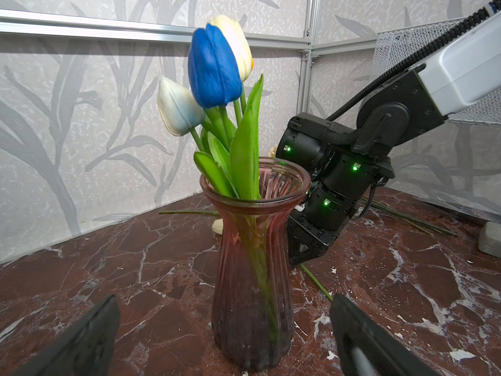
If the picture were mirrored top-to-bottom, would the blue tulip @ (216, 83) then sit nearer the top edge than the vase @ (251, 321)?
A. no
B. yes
A.
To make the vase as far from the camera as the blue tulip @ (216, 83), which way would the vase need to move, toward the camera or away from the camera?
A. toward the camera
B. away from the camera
A.
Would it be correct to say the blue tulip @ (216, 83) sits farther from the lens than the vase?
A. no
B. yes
A.
